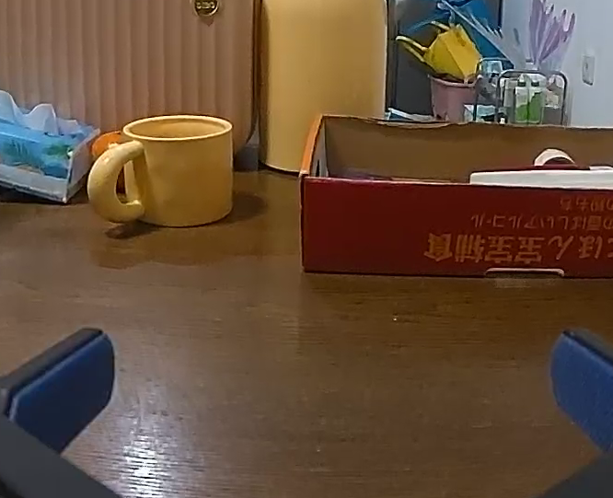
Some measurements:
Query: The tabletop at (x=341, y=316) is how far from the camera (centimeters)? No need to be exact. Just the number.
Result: 44
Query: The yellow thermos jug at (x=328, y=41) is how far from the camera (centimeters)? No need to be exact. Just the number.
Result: 69
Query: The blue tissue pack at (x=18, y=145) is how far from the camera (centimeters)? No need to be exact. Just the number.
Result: 60
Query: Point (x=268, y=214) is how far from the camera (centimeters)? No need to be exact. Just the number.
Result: 62
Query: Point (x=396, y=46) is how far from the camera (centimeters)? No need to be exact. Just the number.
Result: 321
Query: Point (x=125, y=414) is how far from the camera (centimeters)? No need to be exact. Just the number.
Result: 33
